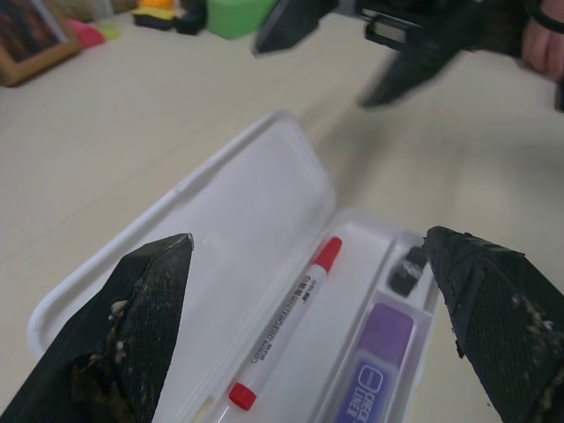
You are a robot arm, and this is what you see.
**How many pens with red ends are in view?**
One

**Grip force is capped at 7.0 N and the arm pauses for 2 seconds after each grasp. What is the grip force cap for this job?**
7.0 N

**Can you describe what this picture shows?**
An open white pencil case holding a red-and-white marker, a purple-and-white eraser-like block and a small black item sits on a pale table, with dark gripper fingers in the foreground and blurry objects behind.

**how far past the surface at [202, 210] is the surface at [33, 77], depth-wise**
297 mm

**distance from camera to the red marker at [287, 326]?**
230 mm

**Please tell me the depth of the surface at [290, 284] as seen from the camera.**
251 mm

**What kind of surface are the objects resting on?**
They are resting on a plain, pale cream-coloured tabletop.

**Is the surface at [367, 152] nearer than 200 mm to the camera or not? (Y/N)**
N

